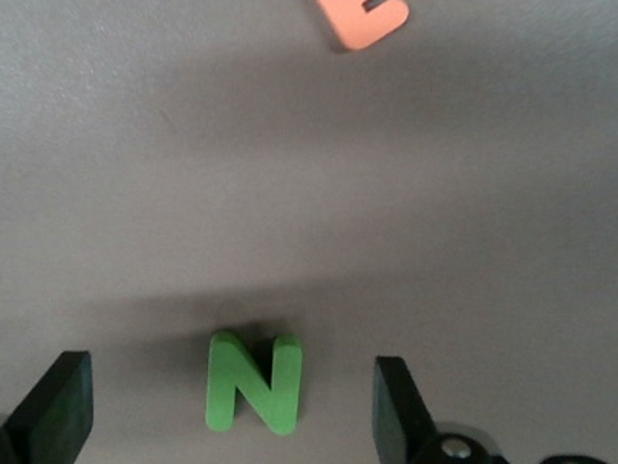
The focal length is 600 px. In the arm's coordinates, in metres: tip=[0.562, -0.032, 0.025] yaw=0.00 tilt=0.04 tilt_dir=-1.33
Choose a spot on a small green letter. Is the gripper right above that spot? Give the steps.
Small green letter: at (231, 372)
Where the gripper would land: (236, 356)
Offset right in the image ~ -0.001 m
Offset up in the image ~ -0.005 m
Image right, in the arm's axes = (cos(yaw), sin(yaw)) = (cos(0.00), sin(0.00)) = (1.000, 0.000)
Image up, in the arm's axes = (-sin(yaw), cos(yaw)) = (0.000, 1.000)
Move = offset right * image right + offset up * image up = -0.001 * (1.000, 0.000) + (-0.005) * (0.000, 1.000) = (-0.001, -0.005) m
New position = tip + move = (0.562, -0.032) + (-0.001, -0.005) = (0.561, -0.037) m
Distance to move = sqrt((-0.001)**2 + (-0.005)**2) = 0.005 m
Lined up (within 0.02 m)? 0.005 < 0.02, so yes
